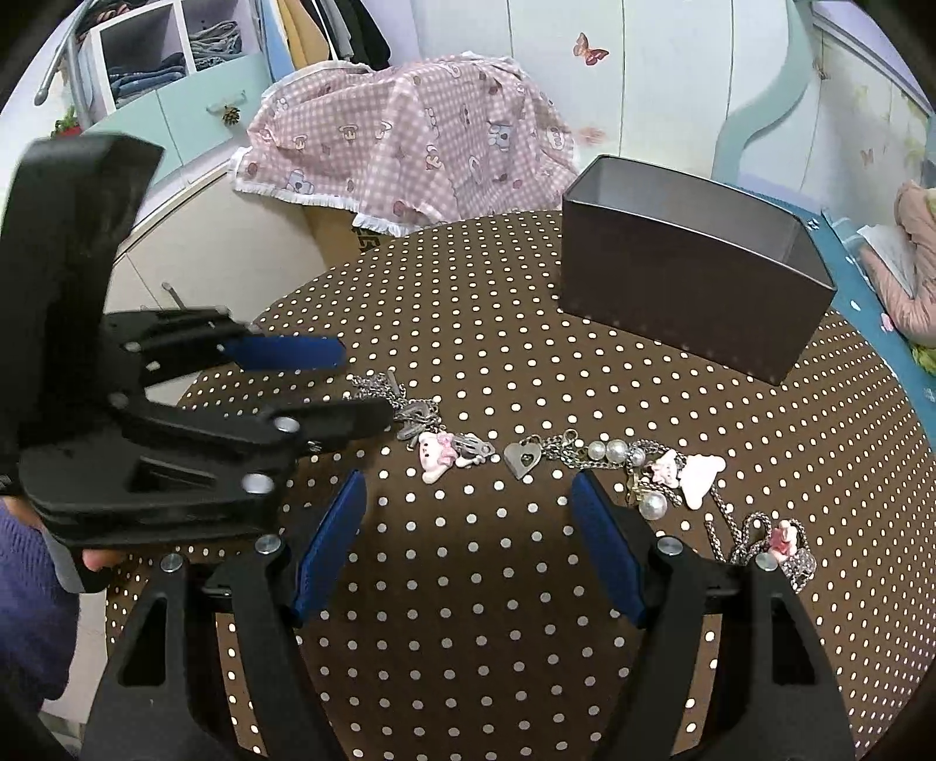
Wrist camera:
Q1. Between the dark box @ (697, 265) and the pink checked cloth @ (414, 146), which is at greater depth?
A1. pink checked cloth

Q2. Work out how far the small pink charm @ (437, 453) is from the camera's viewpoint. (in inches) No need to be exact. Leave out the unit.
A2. 6

